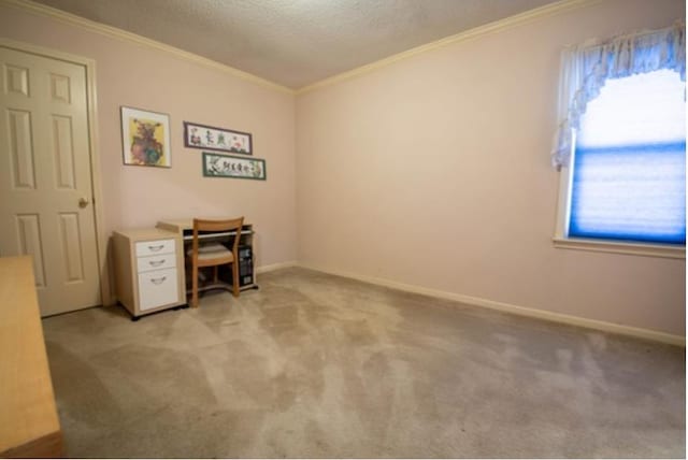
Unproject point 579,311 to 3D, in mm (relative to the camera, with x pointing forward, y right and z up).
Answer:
(2439, 1824, -627)

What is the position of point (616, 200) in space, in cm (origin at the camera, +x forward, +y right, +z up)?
(226, 195, 21)

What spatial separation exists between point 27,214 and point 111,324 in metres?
1.07

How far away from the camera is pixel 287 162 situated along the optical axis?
4.28 meters

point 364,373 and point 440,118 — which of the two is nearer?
point 364,373

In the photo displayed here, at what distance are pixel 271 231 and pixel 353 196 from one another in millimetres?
1226

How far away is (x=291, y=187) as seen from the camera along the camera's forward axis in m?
4.37

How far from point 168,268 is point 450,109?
287 cm

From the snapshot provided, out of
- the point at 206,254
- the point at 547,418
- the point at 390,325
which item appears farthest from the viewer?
the point at 206,254

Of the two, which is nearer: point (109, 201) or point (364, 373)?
point (364, 373)

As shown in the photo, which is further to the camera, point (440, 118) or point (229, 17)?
point (440, 118)

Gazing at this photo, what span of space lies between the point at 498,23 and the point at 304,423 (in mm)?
3166

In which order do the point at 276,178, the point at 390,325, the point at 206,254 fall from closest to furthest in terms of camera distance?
1. the point at 390,325
2. the point at 206,254
3. the point at 276,178

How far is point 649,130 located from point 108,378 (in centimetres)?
367

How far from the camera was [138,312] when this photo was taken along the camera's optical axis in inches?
98.5

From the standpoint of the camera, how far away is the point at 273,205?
4168 millimetres

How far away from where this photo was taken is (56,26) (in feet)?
8.11

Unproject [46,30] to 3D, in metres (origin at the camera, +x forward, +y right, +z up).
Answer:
(2.44, -2.30, 1.54)

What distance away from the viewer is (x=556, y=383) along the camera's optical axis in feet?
5.62

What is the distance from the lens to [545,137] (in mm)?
2461

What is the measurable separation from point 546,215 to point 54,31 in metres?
4.14

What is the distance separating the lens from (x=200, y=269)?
339 cm

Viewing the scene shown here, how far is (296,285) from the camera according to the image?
351 cm
